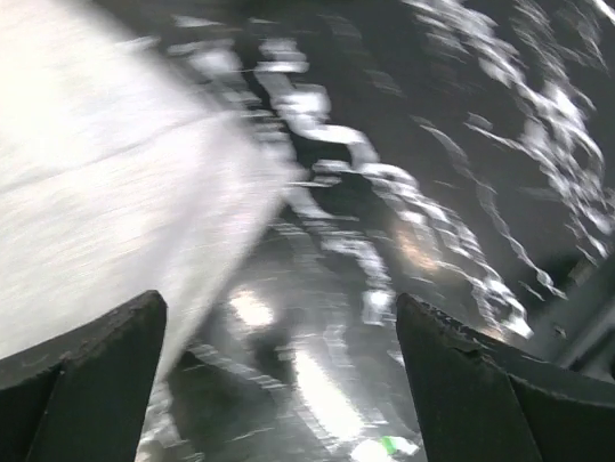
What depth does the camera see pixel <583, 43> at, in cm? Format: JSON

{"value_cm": 34.0}

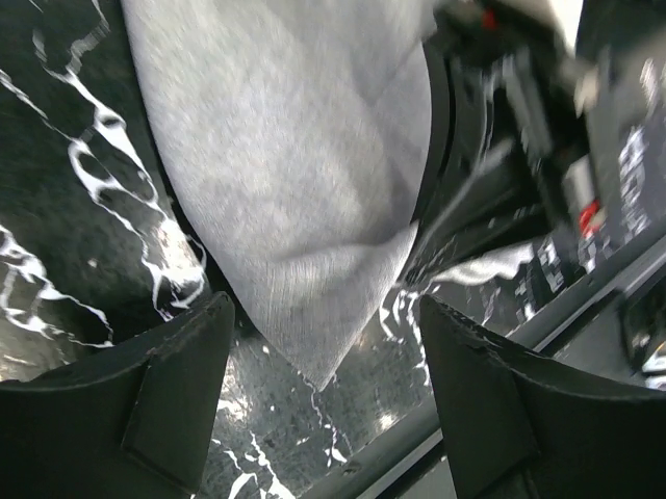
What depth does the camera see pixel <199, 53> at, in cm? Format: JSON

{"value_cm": 18.0}

